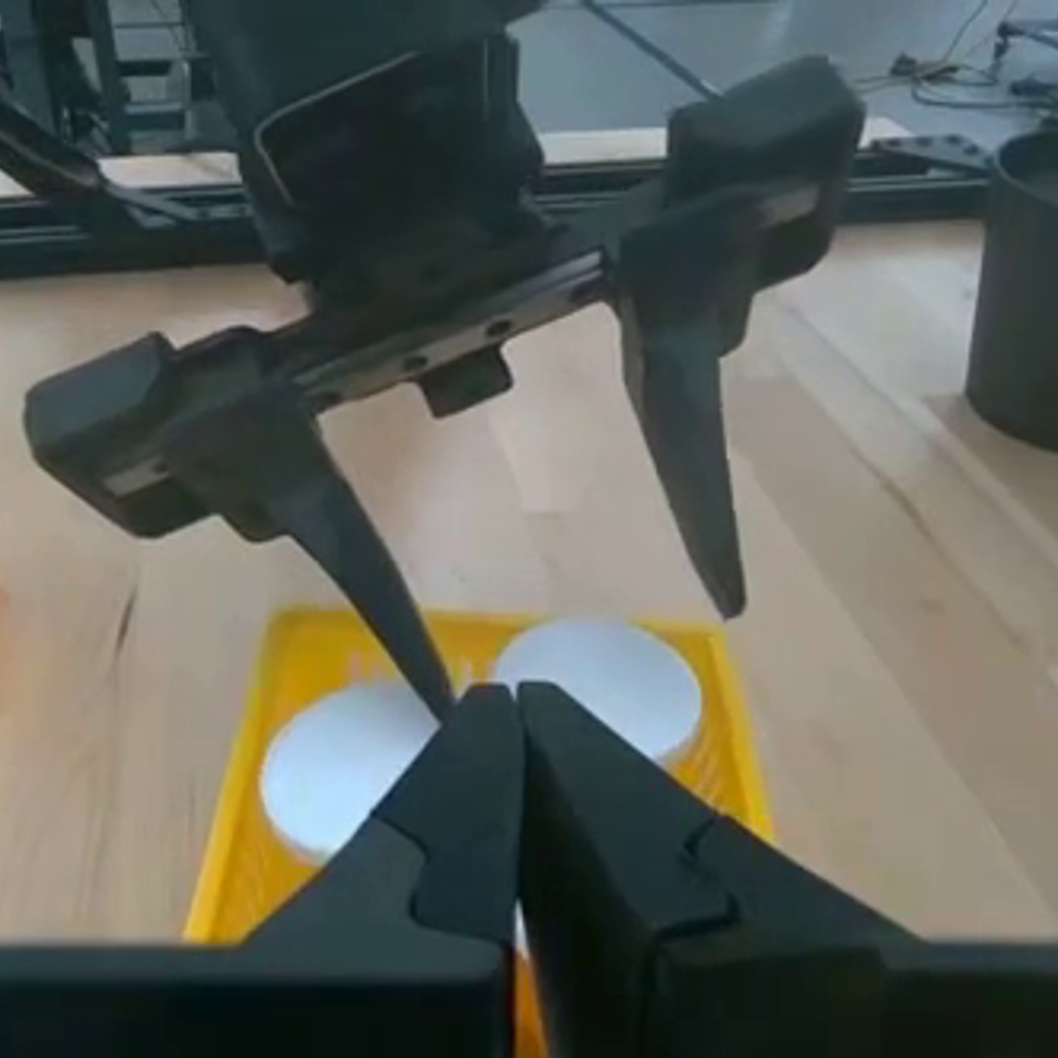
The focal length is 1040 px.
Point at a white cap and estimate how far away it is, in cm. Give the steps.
Location: (616, 667)
Endpoints: (522, 632), (698, 721)
Size in pixels = √((698 - 522)² + (721 - 632)²) = 197 px
Physical size ≈ 4.4 cm
Distance = focal length · physical size / size in pixels = 1040 · 4.4 / 197 = 23.2 cm
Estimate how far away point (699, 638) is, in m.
0.315
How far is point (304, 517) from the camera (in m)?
0.213
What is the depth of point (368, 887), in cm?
6.5
